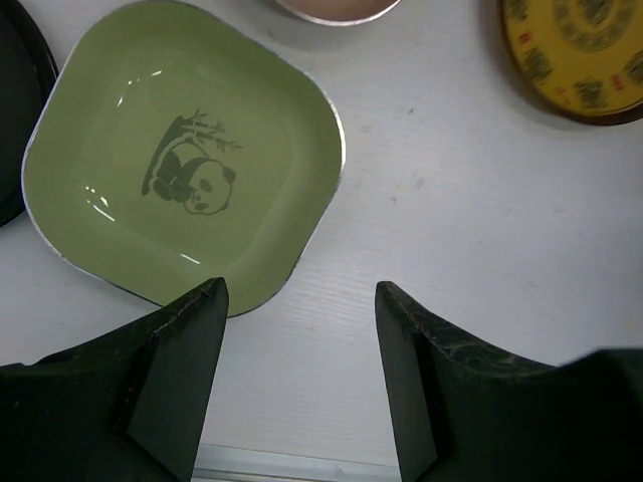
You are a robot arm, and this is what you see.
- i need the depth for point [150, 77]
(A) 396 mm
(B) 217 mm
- B
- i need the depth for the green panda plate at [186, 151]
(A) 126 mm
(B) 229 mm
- B
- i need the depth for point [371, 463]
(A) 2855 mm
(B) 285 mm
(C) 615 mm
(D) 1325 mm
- B
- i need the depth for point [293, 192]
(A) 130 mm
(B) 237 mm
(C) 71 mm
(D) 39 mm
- B
